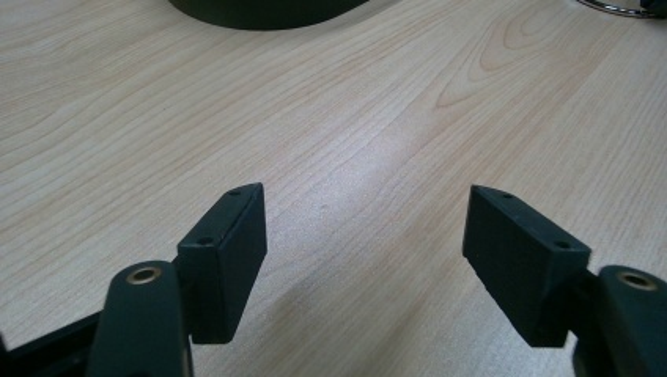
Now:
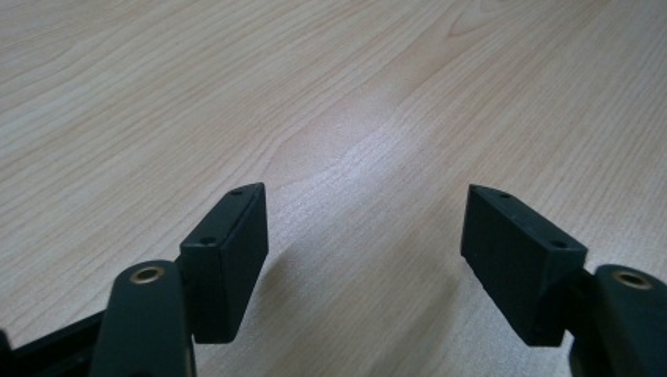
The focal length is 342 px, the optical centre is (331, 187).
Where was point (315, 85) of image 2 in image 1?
[302, 159]
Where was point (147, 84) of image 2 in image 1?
[130, 154]
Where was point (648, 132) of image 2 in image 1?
[631, 217]
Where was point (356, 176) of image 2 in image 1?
[341, 264]
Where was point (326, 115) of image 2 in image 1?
[312, 193]
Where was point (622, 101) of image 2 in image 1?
[605, 181]
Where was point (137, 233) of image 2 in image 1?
hidden
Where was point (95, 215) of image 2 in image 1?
[66, 307]
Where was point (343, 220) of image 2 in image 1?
[327, 315]
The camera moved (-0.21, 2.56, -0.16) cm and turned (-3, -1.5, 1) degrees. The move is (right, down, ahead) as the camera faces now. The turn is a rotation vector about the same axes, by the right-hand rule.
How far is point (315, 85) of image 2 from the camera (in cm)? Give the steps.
In image 1: (302, 159)
Lens distortion: small
Without the rotation = (302, 159) rotated by (3, 1.5, -1) degrees = (310, 141)
Shift in y = 141 - 85 = 56 px
Pixels from centre = 141 - 187 = -46 px
Depth = (focal length · move down - pixels from centre · move ahead) / shift = (342 · 2.56 - (-46) · (-0.16)) / 56 = (875.52 - 7.36) / 56 = 868.16 / 56 = 15.5 cm
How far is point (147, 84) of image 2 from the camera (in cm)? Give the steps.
In image 1: (130, 154)
Lens distortion: small
Without the rotation = (130, 154) rotated by (3, 1.5, -1) degrees = (140, 140)
Shift in y = 140 - 84 = 56 px
Pixels from centre = 140 - 187 = -47 px
Depth = (focal length · move down - pixels from centre · move ahead) / shift = (342 · 2.56 - (-47) · (-0.16)) / 56 = (875.52 - 7.52) / 56 = 868 / 56 = 15.5 cm
